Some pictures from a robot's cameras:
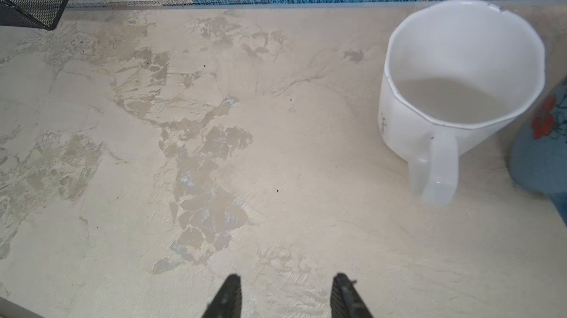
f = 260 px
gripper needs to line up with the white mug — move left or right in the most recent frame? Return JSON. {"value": "right"}
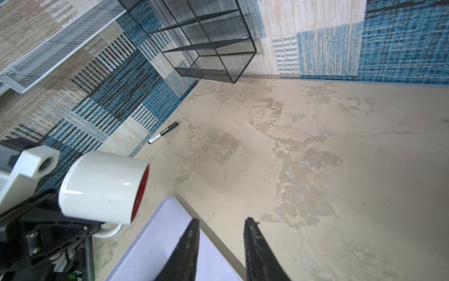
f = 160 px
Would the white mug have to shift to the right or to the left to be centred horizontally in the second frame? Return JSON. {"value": "right"}
